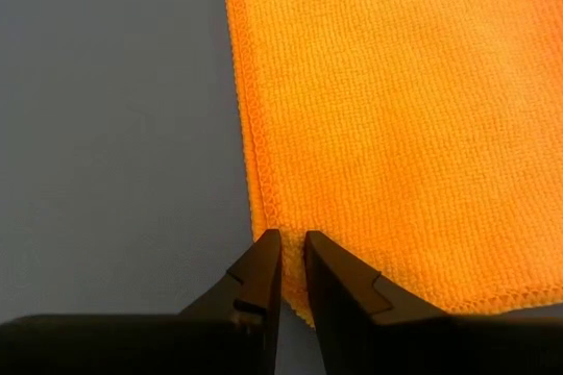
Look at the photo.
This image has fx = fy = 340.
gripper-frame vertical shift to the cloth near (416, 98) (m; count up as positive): 0.044
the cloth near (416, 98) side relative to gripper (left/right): right
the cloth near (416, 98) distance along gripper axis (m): 0.026
